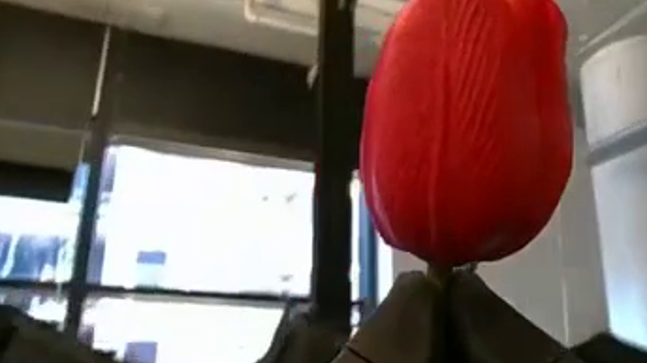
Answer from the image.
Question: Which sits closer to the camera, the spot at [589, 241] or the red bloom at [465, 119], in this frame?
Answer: The red bloom at [465, 119]

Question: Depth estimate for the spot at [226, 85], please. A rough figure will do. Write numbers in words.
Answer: Three hundred sixty-three centimetres

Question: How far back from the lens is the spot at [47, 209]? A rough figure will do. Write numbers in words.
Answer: Three hundred forty-seven centimetres

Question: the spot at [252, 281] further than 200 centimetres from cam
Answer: Yes

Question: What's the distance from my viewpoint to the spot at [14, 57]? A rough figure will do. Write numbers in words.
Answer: Three hundred thirty-seven centimetres

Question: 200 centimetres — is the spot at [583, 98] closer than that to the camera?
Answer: No

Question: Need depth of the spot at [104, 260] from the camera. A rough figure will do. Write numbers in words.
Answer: Three hundred forty-two centimetres

